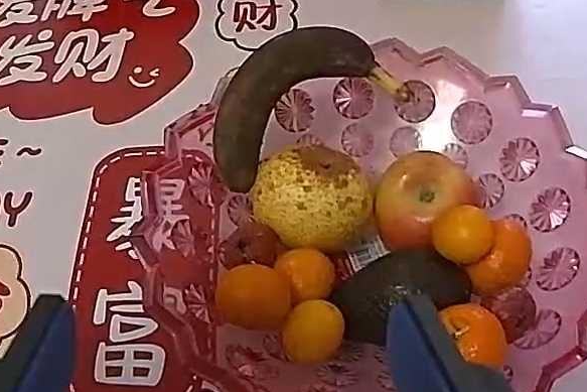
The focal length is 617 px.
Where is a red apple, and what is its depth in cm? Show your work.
Location: (422, 198)
Edge pixels: (379, 234), (456, 162)
Size in the image = sqrt((456 - 379)^2 + (234 - 162)^2) = 105 px
True size ≈ 6.4 cm
Depth = focal length * true size / size in the image = 617 * 6.4 / 105 = 37.6 cm
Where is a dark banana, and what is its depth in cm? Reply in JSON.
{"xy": [281, 87], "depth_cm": 38.4}
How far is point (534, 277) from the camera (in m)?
0.324
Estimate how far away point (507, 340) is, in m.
0.290
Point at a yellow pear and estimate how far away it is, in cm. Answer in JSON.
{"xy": [311, 198], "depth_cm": 34.7}
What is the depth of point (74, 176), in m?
0.460
